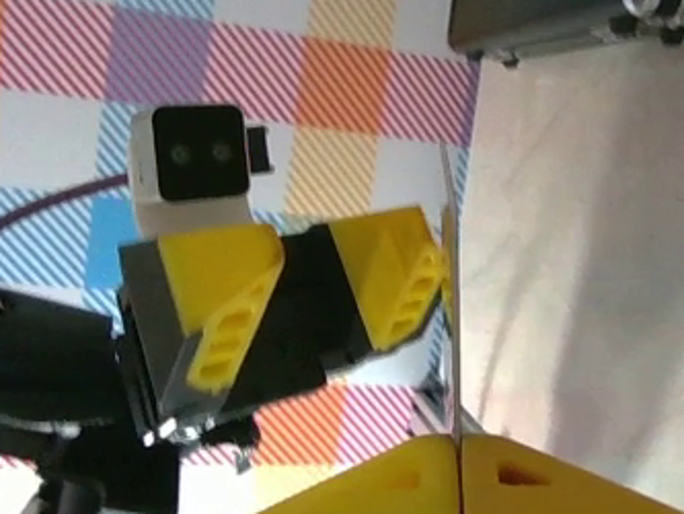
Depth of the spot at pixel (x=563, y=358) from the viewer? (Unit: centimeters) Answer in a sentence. The spot at pixel (x=563, y=358) is at a depth of 55.9 centimeters.
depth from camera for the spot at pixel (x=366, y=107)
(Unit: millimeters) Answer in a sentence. From where the picture was taken, the spot at pixel (x=366, y=107) is about 809 millimeters away.
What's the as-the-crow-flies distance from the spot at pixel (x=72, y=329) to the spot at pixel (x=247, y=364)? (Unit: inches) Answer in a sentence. In the real scene, the spot at pixel (x=72, y=329) and the spot at pixel (x=247, y=364) are separated by 3.7 inches, point to point.
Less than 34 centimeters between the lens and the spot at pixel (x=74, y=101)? No.
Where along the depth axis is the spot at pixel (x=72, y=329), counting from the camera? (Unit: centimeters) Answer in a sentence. The spot at pixel (x=72, y=329) has a depth from the camera of 36.9 centimeters.
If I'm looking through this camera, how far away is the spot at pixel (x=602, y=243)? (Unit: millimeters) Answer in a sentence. Looking through the camera, the spot at pixel (x=602, y=243) is about 514 millimeters away.
